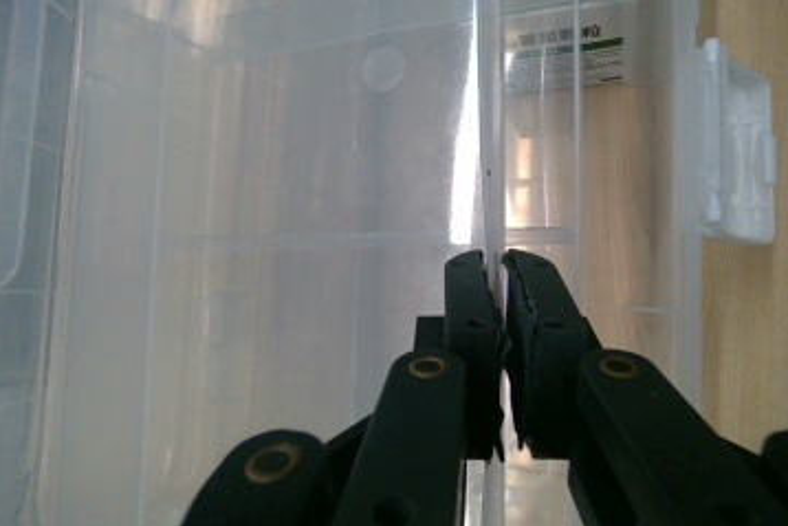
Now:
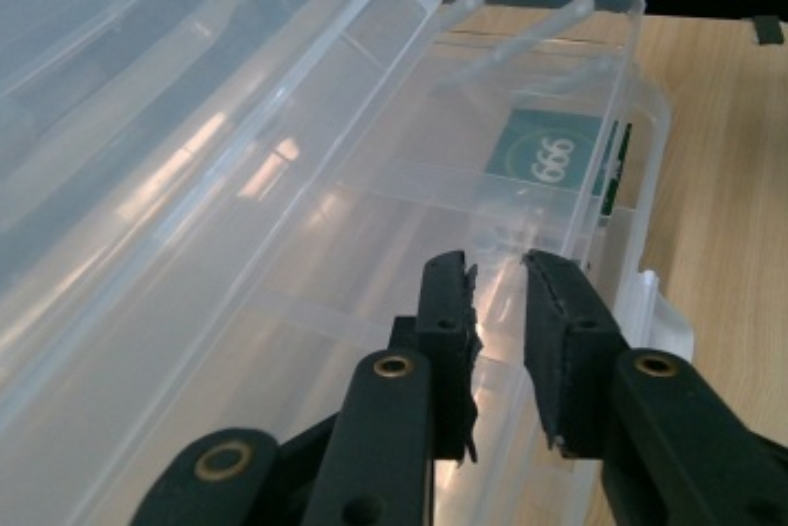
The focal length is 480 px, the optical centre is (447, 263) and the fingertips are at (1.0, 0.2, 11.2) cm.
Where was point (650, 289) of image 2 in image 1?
[718, 64]
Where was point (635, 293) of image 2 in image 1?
[699, 78]
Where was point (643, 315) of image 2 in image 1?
[716, 100]
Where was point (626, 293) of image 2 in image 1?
[688, 82]
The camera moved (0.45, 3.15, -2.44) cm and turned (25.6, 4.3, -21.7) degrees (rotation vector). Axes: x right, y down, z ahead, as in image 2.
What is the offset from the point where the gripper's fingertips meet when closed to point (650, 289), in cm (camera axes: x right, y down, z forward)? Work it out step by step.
Match in image 1: (718, 64)
Lens distortion: small
With the camera's turn undone = (718, 64) rotated by (-25.6, -4.3, 21.7) degrees = (676, 385)
Parallax in y = 385 − 289 = 96 px
Pixels from centre = 385 − 263 = 122 px
Depth = (focal length × move down − pixels from centre × move ahead) / parallax = (480 × 3.15 − 122 × (-2.44)) / 96 = (1512 − (-297.68)) / 96 = 1809.68 / 96 = 18.9 cm
Right of the camera = (x − centre x) × depth / focal length = (650 − 447) × 18.9 / 480 = 8.0 cm
Down from the camera = (y − centre y) × depth / focal length = (289 − 263) × 18.9 / 480 = 1.0 cm
Offset = (right, down, depth) − fingertips = (8.0, 1.0, 18.9) − (1.0, 0.2, 11.2) = (7.0, 0.8, 7.7) cm
If I closed now, would that point be between the fingertips? no
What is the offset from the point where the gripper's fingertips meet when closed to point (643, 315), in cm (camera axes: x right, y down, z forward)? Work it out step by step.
Match in image 1: (716, 100)
Lens distortion: small
With the camera's turn undone = (716, 100) rotated by (-25.6, -4.3, 21.7) degrees = (669, 417)
Parallax in y = 417 − 315 = 102 px
Pixels from centre = 417 − 263 = 154 px
Depth = (focal length × move down − pixels from centre × move ahead) / parallax = (480 × 3.15 − 154 × (-2.44)) / 102 = (1512 − (-375.76)) / 102 = 1887.76 / 102 = 18.5 cm
Right of the camera = (x − centre x) × depth / focal length = (643 − 447) × 18.5 / 480 = 7.6 cm
Down from the camera = (y − centre y) × depth / focal length = (315 − 263) × 18.5 / 480 = 2.0 cm
Offset = (right, down, depth) − fingertips = (7.6, 2.0, 18.5) − (1.0, 0.2, 11.2) = (6.6, 1.8, 7.3) cm
If I closed now, would that point be between the fingertips? no
